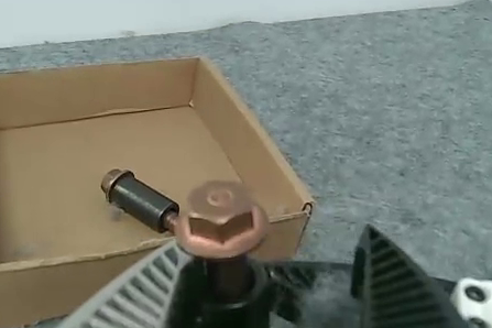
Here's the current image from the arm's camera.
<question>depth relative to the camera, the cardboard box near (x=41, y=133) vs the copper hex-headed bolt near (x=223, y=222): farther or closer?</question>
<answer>farther</answer>
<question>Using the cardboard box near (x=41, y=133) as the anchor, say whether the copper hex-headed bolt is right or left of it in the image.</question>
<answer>right</answer>
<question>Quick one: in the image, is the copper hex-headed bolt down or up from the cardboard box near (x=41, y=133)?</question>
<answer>down</answer>
